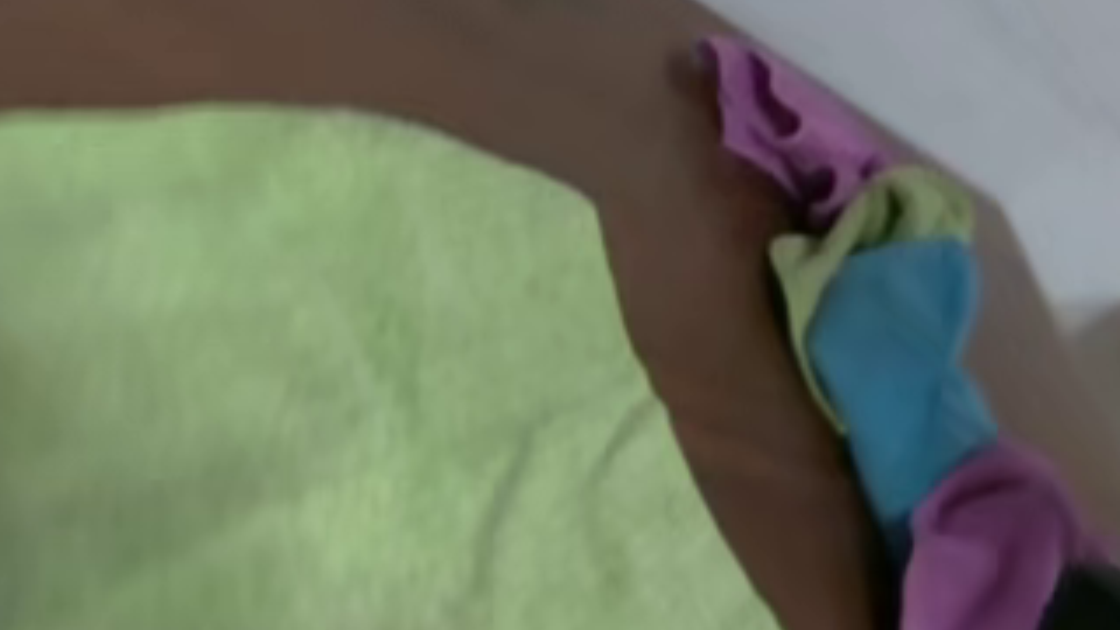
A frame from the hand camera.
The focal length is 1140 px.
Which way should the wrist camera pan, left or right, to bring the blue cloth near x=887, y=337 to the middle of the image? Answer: right
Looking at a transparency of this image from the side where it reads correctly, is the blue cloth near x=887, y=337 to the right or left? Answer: right
